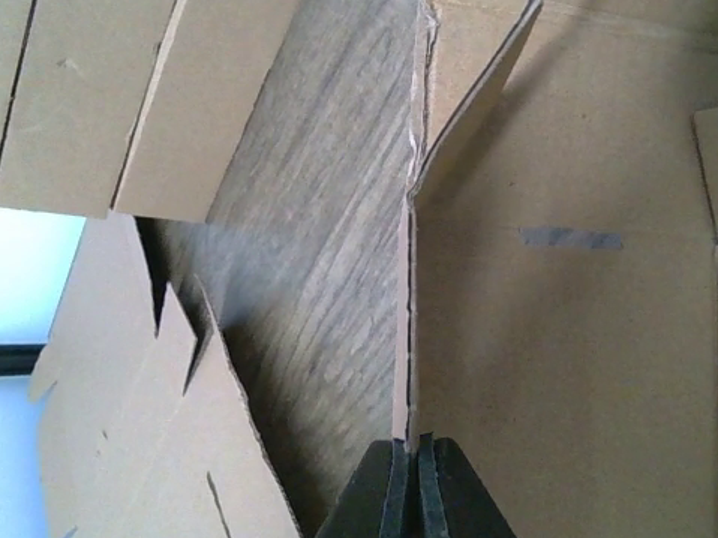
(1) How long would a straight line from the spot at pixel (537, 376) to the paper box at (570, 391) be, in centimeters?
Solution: 1.0 cm
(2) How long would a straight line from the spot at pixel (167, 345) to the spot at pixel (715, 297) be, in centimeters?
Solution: 37.7 cm
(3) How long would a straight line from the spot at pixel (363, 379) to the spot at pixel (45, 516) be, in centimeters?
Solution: 56.9 cm
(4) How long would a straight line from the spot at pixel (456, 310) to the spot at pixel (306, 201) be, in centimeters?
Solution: 20.3 cm
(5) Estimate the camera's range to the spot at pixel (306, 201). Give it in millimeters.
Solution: 321 mm
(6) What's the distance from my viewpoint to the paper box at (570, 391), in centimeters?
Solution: 13.4 cm
